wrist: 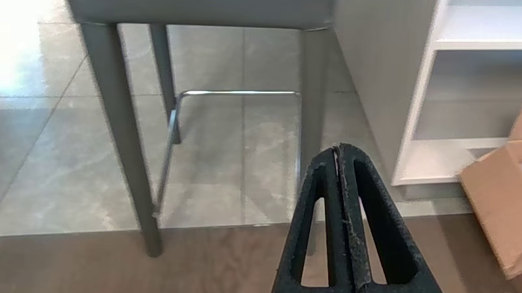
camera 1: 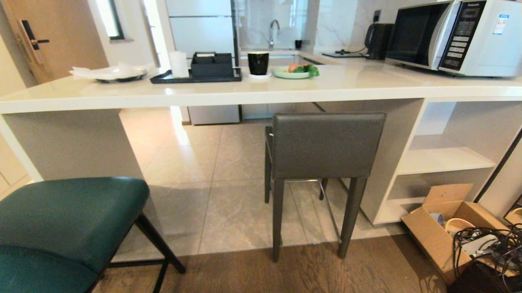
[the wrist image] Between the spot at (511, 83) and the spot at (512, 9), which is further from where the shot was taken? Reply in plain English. Of the spot at (512, 9) and the spot at (511, 83), the one sitting further away is the spot at (511, 83).
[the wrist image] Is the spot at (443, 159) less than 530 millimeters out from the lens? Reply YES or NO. NO.
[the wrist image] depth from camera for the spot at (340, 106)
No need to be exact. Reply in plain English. Judging by eye, the spot at (340, 106) is 1468 millimeters from the camera.
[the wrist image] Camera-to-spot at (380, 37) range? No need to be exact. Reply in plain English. The spot at (380, 37) appears at a camera distance of 1088 millimeters.
